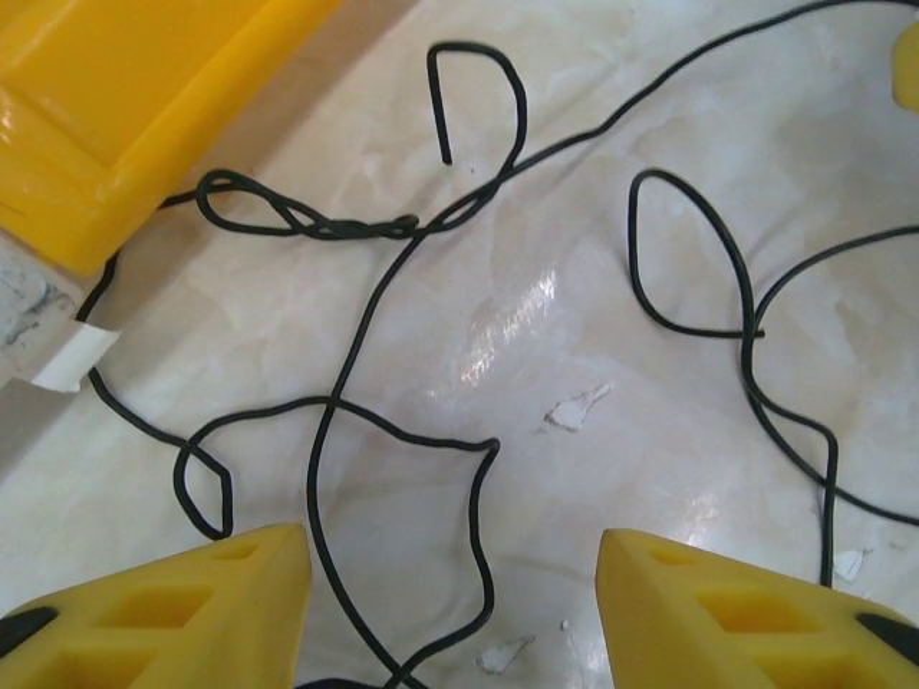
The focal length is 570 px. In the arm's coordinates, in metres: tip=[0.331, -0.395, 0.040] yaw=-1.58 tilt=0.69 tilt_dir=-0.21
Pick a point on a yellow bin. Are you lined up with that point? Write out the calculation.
Yellow bin: pixel (119, 89)
Where the gripper would land if it went straight down: (436, 540)
Gap right in the picture ~ -0.054 m
Gap up in the picture ~ 0.068 m
Picture right, in the arm's axes = (cos(yaw), sin(yaw)) = (cos(-1.58), sin(-1.58)) = (-0.009, -1.000)
Picture up, in the arm's axes = (-sin(yaw), cos(yaw)) = (1.000, -0.009)
Move = gap right * picture right + gap up * picture up = -0.054 * (-0.009, -1.000) + 0.068 * (1.000, -0.009) = (0.068, 0.053) m
Goal = tip + move = (0.331, -0.395) + (0.068, 0.053) = (0.399, -0.342) m
Distance to move = sqrt(0.068**2 + 0.053**2) = 0.086 m
Lined up (within 0.02 m)? 0.086 >= 0.02, so no
